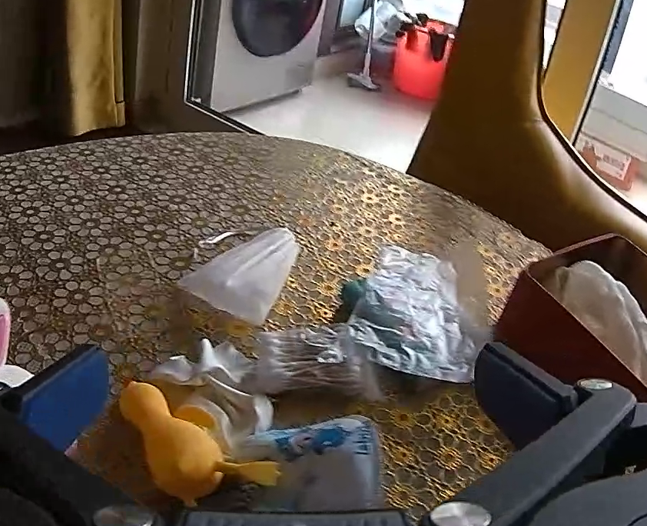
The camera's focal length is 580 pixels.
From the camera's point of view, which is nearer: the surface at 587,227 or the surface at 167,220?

surface at 167,220

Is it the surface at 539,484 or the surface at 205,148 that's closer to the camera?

surface at 539,484

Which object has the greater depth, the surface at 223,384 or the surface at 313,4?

surface at 313,4

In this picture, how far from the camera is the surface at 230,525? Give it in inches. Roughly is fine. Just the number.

2

